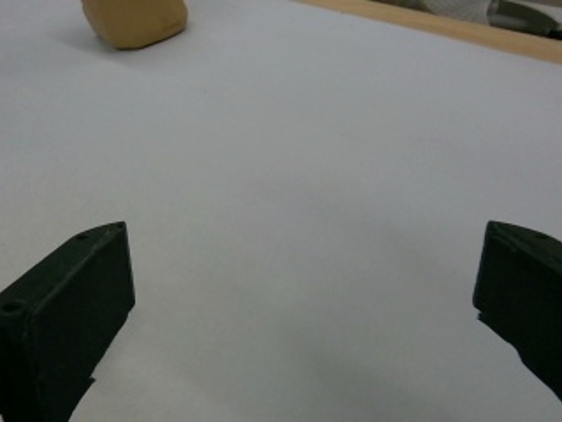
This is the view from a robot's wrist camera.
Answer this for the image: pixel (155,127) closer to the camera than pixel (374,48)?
yes
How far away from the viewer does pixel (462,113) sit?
10.1 inches
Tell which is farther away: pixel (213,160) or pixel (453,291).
pixel (213,160)
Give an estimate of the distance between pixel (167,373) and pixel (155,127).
6.2 inches
